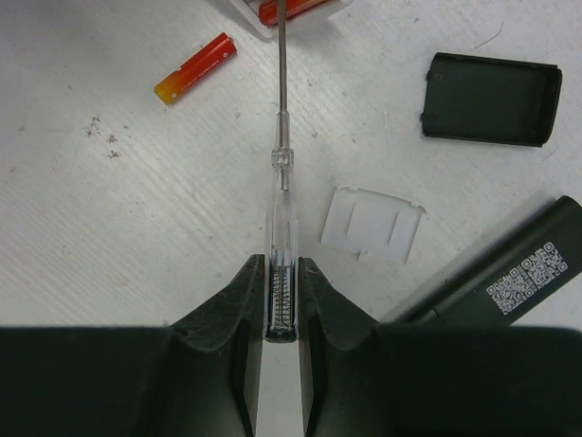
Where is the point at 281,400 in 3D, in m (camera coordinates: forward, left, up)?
(0.214, 0.005, -0.105)

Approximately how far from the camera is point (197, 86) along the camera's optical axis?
0.18 m

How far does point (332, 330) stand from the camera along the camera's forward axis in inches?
3.00

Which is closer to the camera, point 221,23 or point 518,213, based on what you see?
point 221,23

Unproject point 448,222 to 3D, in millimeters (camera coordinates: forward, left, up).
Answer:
(199, -84, -2)

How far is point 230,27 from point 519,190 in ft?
0.56

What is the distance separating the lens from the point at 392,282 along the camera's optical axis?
0.20 metres

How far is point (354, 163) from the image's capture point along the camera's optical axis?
192 millimetres

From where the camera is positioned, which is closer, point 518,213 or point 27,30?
point 27,30

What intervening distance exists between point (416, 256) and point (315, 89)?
0.10 metres

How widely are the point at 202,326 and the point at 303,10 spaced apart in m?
0.14

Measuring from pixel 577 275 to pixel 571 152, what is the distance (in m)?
0.07

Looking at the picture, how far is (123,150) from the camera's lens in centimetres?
18.7

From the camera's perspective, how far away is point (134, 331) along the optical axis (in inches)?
1.33

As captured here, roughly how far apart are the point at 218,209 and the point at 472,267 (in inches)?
5.41

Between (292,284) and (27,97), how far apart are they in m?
0.16

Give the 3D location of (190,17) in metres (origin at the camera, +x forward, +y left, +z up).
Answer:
(0.177, 0.048, 0.096)

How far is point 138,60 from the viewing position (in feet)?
0.59

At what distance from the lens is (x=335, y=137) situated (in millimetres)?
190

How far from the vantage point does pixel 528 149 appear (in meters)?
0.19
